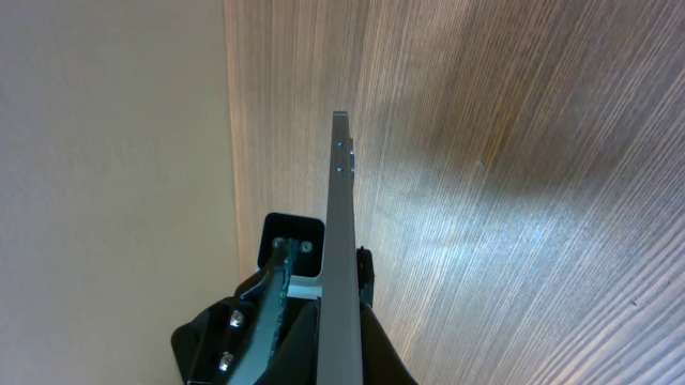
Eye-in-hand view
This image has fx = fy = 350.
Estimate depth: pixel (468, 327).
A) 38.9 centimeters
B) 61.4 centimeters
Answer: A
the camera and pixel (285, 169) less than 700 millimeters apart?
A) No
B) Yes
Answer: B
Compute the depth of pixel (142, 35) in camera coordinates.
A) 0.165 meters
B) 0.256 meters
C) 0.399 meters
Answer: C
